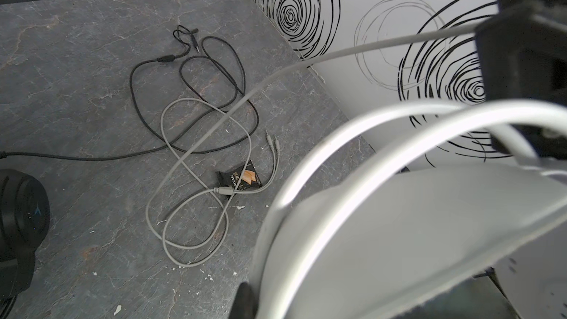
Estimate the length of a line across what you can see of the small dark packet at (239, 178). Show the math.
Real span ≈ 7.4 cm
Opposite edges: (219, 185), (256, 173)
Span in pixels = √((256 − 219)² + (185 − 173)²) = 39 px
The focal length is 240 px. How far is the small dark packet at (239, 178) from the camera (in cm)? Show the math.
Depth = focal length × real span ÷ span in pixels = 240 × 7.4 ÷ 39 = 45.5 cm
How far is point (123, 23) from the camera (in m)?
0.512
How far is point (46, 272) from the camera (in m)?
0.312
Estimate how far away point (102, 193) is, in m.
0.372
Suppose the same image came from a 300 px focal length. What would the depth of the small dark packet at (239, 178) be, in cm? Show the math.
Depth = focal length × real span ÷ span in pixels = 300 × 7.4 ÷ 39 = 56.9 cm
